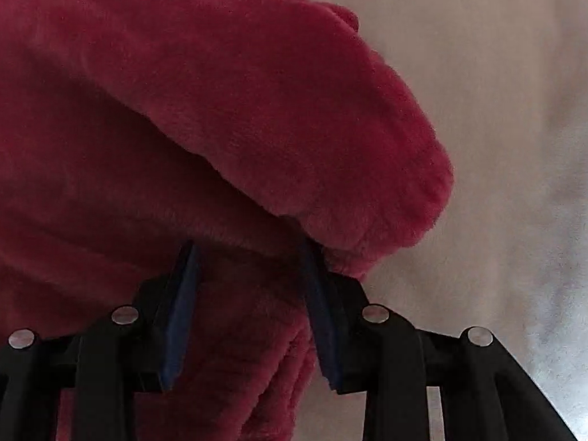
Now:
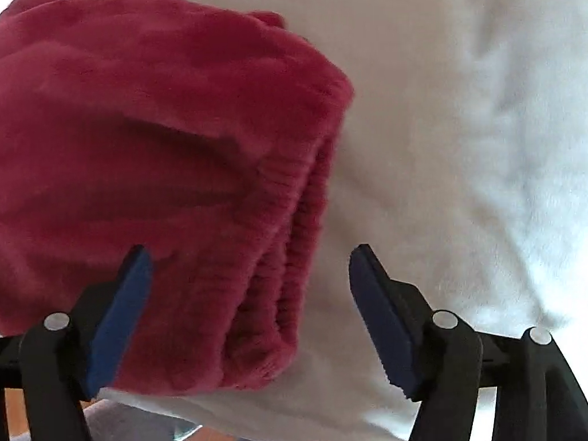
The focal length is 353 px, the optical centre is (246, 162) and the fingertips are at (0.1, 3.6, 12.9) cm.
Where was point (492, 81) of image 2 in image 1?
[558, 162]
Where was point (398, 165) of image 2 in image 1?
[444, 235]
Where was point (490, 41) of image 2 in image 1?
[565, 115]
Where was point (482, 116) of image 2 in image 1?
[538, 200]
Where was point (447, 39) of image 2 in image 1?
[523, 99]
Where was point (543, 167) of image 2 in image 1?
[583, 278]
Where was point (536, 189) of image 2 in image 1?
[569, 298]
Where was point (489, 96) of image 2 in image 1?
[550, 179]
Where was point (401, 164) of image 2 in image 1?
[446, 235]
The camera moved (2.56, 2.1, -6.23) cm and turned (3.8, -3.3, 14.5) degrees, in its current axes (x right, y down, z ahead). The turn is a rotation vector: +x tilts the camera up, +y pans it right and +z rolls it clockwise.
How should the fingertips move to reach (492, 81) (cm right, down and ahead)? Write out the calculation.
Same point in image 1: (558, 162)
Lens distortion: too large to triangulate
Depth ≈ 22.5 cm
Right of the camera ≈ 19.5 cm
Down from the camera ≈ -6.5 cm
From the fingertips = (right, down, depth) − fingertips = (19.5, -6.5, 22.5) − (0.1, 3.6, 12.9) = (19.4, -10.1, 9.6) cm
Would closing now pinch that exact spot? no
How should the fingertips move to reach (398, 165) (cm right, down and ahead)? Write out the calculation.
Same point in image 1: (444, 235)
Lens distortion: too large to triangulate
Depth ≈ 23.9 cm
Right of the camera ≈ 11.0 cm
Down from the camera ≈ 0.2 cm
From the fingertips = (right, down, depth) − fingertips = (11.0, 0.2, 23.9) − (0.1, 3.6, 12.9) = (10.9, -3.4, 11.0) cm
Would closing now pinch that exact spot? no
